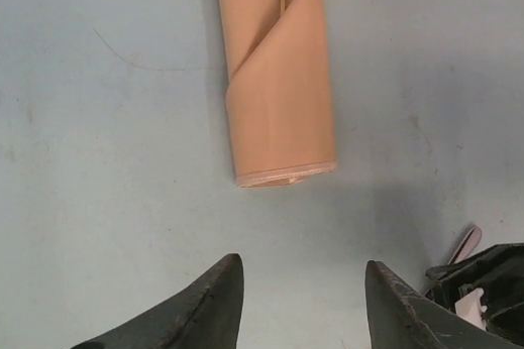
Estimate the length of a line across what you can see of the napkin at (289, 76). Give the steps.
Real size: about 8.1 cm
Opposite edges: (230, 81), (328, 73)
Size in the image = sqrt((328 - 230)^2 + (81 - 73)^2) = 98 px
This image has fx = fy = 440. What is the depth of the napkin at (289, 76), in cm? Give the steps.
Distance from the camera = focal length * real size / size in the image = 440 * 8.1 / 98 = 36.4 cm
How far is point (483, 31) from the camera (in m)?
0.44
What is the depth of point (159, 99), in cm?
33.0
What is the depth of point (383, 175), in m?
0.40
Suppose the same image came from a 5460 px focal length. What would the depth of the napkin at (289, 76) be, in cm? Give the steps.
Distance from the camera = focal length * real size / size in the image = 5460 * 8.1 / 98 = 451.3 cm
